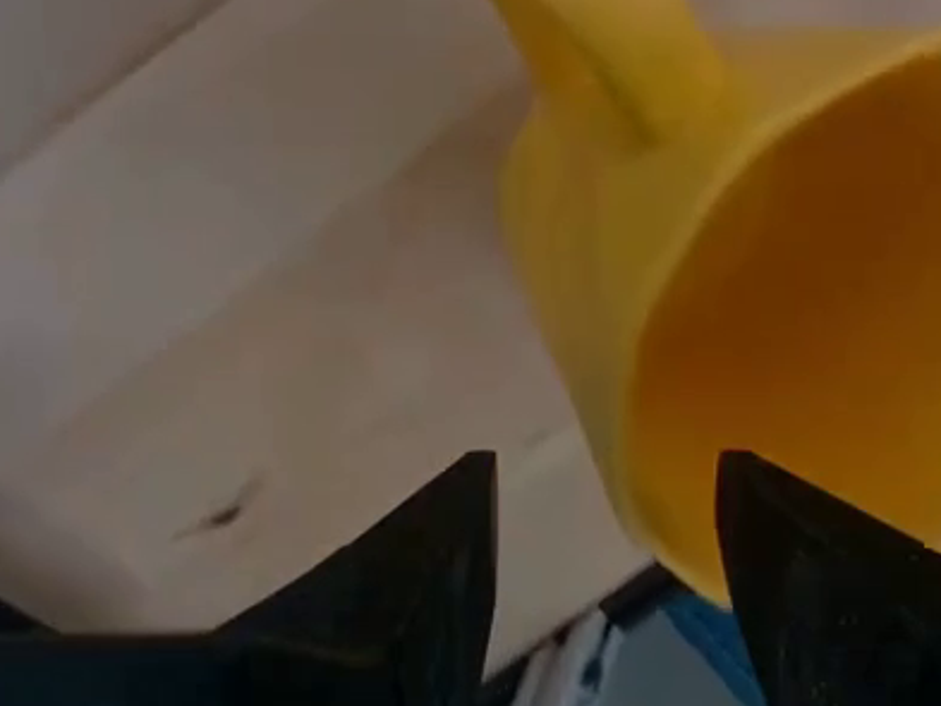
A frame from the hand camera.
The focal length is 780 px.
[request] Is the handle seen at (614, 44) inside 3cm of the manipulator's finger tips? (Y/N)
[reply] N
